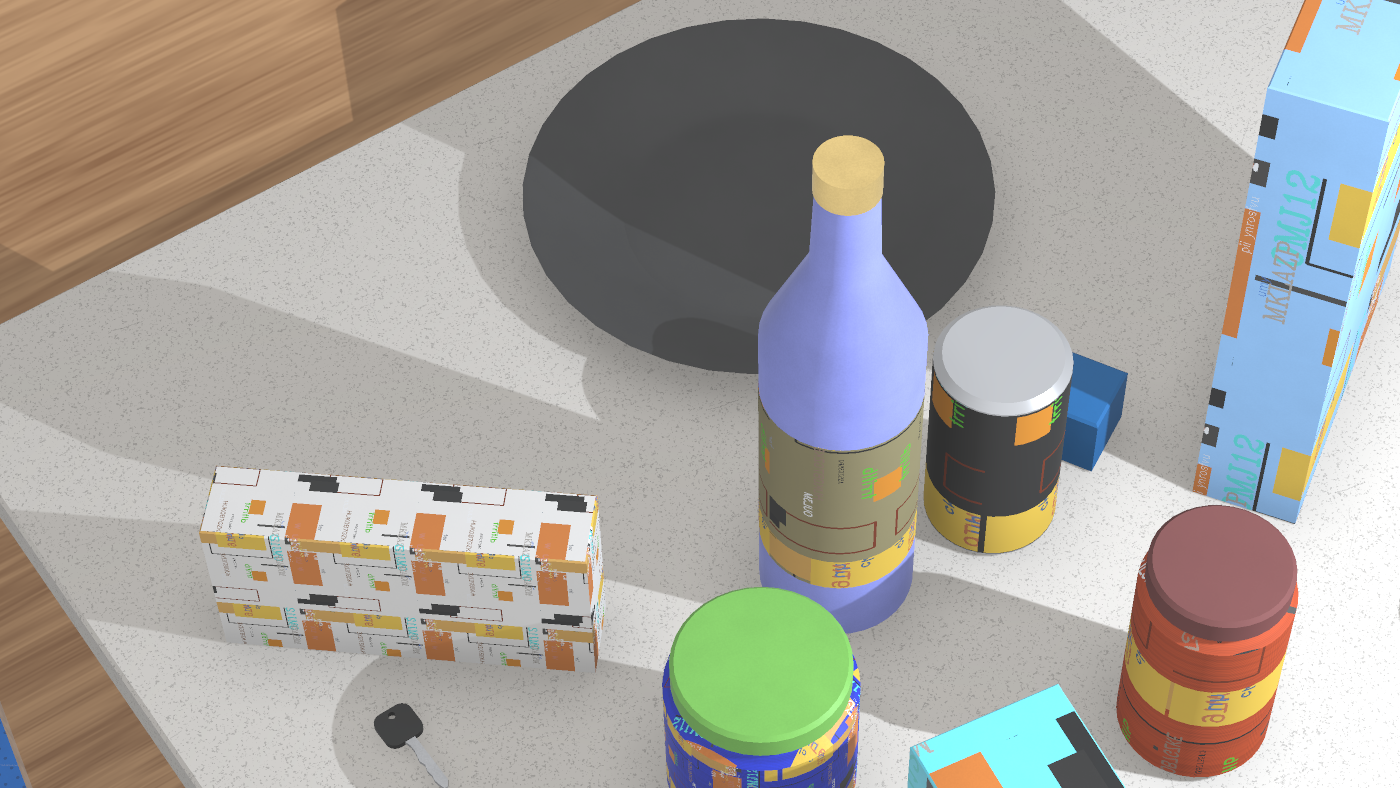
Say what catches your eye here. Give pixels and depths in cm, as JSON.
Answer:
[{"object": "key", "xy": [407, 735], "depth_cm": 146.7}, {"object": "can", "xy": [996, 428], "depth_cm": 144.2}]

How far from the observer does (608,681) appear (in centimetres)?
148.7

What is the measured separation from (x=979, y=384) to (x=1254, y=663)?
0.184 m

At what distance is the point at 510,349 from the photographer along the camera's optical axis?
1.614m

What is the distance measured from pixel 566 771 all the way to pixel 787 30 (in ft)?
1.565

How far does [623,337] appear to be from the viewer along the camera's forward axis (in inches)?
62.47

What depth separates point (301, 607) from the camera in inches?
57.94

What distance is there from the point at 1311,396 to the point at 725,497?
0.974 ft

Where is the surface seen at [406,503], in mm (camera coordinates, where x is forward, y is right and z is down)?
(1438, -137, 51)

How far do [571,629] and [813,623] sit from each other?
13.4cm

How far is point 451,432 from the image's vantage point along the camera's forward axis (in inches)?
62.24

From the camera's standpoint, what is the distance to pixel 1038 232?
1656 millimetres

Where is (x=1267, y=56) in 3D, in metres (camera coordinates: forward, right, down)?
(1.732, 0.319, -0.190)

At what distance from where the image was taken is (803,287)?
134.0 cm

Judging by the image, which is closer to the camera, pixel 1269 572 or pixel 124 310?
pixel 1269 572

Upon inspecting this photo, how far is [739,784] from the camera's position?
54.17 inches

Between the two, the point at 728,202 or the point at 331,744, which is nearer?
the point at 331,744

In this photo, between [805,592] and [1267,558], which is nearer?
[1267,558]
